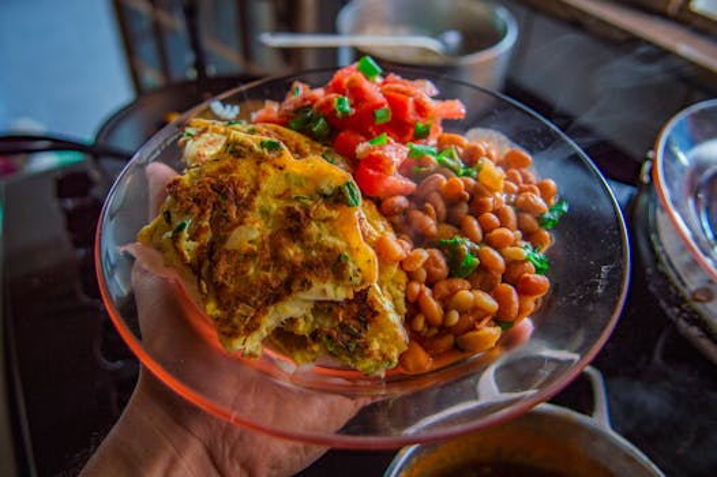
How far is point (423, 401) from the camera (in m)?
0.259
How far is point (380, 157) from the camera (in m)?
0.295
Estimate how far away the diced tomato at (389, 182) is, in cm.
29.6
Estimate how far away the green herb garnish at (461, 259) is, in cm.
29.2
